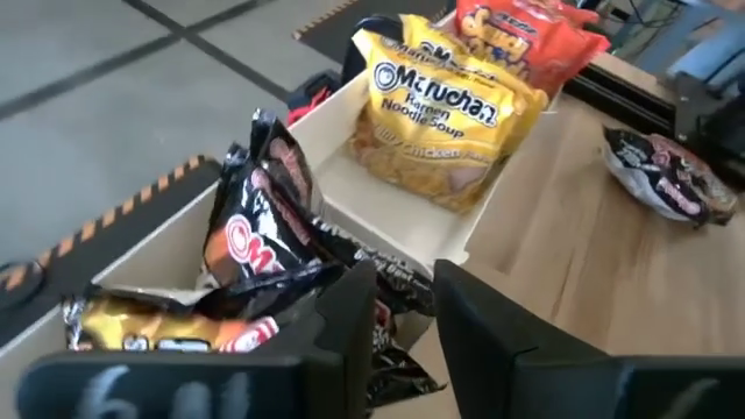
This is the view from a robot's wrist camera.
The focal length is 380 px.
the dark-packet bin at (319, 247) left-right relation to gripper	left
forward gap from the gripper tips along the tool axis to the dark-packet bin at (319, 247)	56 mm
